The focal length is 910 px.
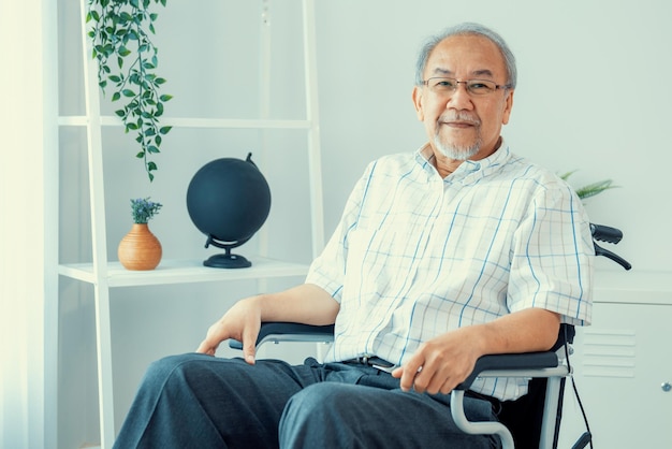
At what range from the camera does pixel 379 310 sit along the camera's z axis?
6.13 ft

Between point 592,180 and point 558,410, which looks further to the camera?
point 592,180

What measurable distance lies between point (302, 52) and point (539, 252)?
1483 mm

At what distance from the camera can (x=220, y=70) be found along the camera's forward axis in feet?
9.61

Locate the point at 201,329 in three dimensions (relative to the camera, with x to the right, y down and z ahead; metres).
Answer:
(-0.44, 0.34, 3.00)

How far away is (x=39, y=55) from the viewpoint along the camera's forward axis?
233 cm

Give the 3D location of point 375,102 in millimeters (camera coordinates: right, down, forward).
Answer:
(128, -397, 2975)

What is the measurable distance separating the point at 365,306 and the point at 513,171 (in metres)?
0.42

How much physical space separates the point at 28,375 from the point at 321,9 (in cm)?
145

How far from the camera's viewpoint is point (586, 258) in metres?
1.71

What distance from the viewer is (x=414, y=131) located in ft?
9.71

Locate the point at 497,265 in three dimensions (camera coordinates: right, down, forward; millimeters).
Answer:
(312, 80, 1761)

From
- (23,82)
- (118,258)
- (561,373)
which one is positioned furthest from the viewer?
(118,258)

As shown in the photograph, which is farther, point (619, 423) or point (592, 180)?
point (592, 180)

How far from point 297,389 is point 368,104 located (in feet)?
4.74

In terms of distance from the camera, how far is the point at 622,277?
261 cm

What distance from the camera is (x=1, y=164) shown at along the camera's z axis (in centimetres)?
224

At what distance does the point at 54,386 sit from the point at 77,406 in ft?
1.19

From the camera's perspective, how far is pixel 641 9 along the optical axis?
9.10ft

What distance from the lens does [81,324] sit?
2803mm

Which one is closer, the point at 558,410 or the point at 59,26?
the point at 558,410

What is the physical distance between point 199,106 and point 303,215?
0.49 metres

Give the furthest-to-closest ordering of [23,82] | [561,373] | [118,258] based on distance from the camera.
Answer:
[118,258] → [23,82] → [561,373]
